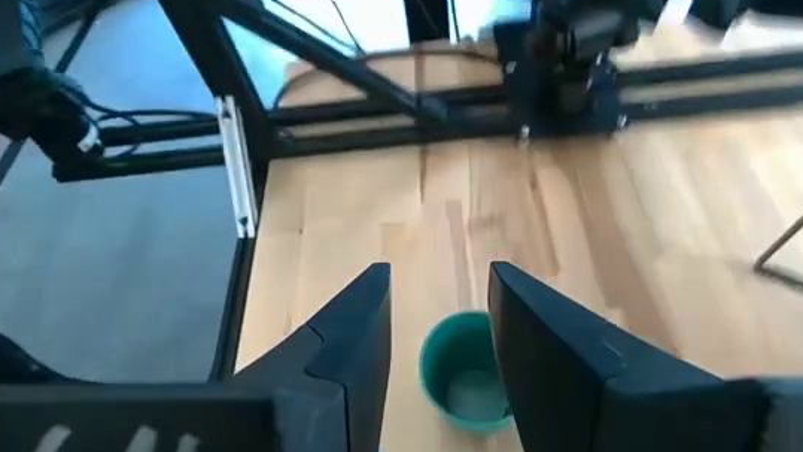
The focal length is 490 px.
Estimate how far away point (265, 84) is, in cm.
58.1
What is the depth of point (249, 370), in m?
0.062
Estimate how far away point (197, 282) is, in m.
1.488
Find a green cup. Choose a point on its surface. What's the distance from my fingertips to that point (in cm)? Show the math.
Where the fingertips would meet: pixel (446, 282), depth ≈ 10.9 cm
Green cup: pixel (461, 382), depth ≈ 42.2 cm
Ahead = object depth − fingertip depth = 42.2 − 10.9 = 31.3 cm
Right of the fingertips ≈ 4.3 cm
Down from the fingertips ≈ 14.1 cm
Distance = √(ahead² + right² + down²) = √(31.3² + 4.3² + 14.1²) = 34.6 cm
